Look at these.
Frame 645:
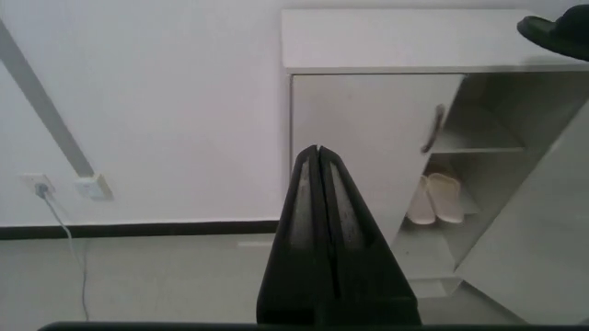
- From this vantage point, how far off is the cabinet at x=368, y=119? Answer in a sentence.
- Relative to the camera, the cabinet at x=368, y=119 sits at a depth of 49.5 cm.
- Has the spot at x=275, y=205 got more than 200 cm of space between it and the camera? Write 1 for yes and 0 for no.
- 0
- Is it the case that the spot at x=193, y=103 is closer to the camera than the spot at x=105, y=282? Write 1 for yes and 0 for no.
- 1
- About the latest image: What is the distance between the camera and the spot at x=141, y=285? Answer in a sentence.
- The camera is separated from the spot at x=141, y=285 by 105.6 cm.
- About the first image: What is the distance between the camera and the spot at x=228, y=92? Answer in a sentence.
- Along the camera's viewing axis, the spot at x=228, y=92 is 78.4 cm out.
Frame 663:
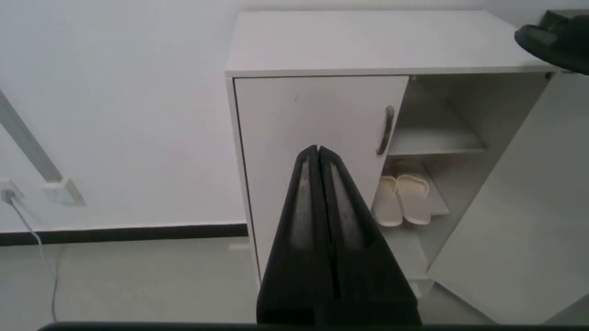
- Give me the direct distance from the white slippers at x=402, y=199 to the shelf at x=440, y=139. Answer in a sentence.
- The vector from the white slippers at x=402, y=199 to the shelf at x=440, y=139 has a length of 21.0 cm.
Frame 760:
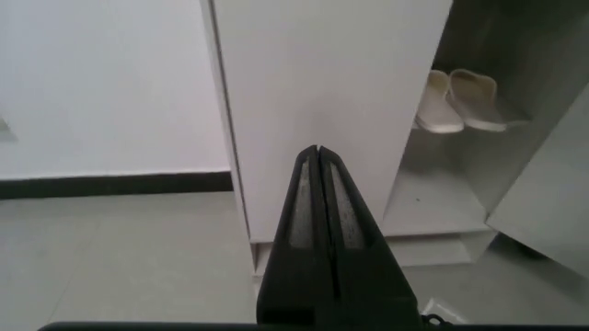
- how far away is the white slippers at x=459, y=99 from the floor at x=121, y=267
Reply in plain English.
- Straight-line distance, the floor at x=121, y=267 to the white slippers at x=459, y=99: 84.8 cm.
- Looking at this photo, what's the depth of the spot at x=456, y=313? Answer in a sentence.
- The spot at x=456, y=313 lies at roughly 68.3 cm from the camera.
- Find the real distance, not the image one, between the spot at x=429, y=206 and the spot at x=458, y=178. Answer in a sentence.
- As the crow flies, the spot at x=429, y=206 to the spot at x=458, y=178 is 13.0 cm.
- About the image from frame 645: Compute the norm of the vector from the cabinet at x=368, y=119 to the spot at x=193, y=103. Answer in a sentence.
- Measured point to point, the cabinet at x=368, y=119 and the spot at x=193, y=103 are 50.4 cm apart.
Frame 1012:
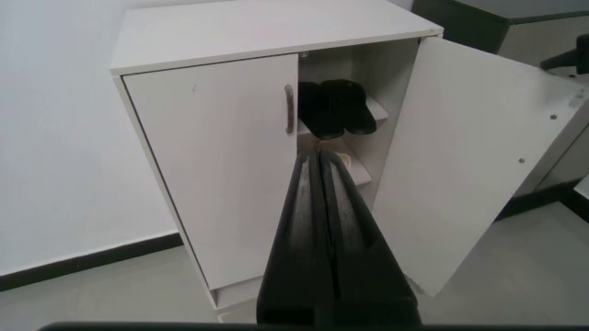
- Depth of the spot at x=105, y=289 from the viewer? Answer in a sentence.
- The depth of the spot at x=105, y=289 is 103.3 cm.
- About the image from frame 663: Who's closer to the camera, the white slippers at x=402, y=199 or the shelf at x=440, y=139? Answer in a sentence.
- Of the white slippers at x=402, y=199 and the shelf at x=440, y=139, the one in front from the camera's view is the shelf.
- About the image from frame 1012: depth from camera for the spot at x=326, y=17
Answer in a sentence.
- The spot at x=326, y=17 appears at a camera distance of 55.0 cm.
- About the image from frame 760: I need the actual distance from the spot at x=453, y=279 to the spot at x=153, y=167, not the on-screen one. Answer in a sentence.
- The real-world distance between the spot at x=453, y=279 and the spot at x=153, y=167 is approximately 84.3 cm.
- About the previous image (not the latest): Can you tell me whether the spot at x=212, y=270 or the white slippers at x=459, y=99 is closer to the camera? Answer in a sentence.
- Comparing how far the spot at x=212, y=270 and the white slippers at x=459, y=99 are from the camera, the nearer is the white slippers at x=459, y=99.
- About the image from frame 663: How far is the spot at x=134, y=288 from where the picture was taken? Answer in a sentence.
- The estimated depth of the spot at x=134, y=288 from the camera is 105.0 cm.
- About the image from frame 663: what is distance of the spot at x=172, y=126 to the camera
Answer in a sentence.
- The distance from the camera to the spot at x=172, y=126 comes out to 83.7 cm.
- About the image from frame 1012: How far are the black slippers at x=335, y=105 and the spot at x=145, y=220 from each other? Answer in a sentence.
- The spot at x=145, y=220 lies at a distance from the black slippers at x=335, y=105 of about 74.6 cm.
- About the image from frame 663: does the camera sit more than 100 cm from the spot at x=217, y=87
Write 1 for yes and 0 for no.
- 0
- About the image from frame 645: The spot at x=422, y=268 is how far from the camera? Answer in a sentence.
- The distance between the lens and the spot at x=422, y=268 is 96.4 cm.
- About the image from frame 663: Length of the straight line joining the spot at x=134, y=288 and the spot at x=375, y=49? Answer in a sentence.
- The estimated distance from the spot at x=375, y=49 to the spot at x=134, y=288 is 107.8 cm.
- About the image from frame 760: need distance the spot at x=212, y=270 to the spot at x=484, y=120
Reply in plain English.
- Straight-line distance, the spot at x=212, y=270 to the spot at x=484, y=120: 66.1 cm.
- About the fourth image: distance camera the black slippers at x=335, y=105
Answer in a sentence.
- The camera sees the black slippers at x=335, y=105 at a depth of 73.6 cm.
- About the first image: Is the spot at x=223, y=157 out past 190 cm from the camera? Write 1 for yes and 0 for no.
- 0
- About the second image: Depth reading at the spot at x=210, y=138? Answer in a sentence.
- The spot at x=210, y=138 is at a depth of 87.2 cm.
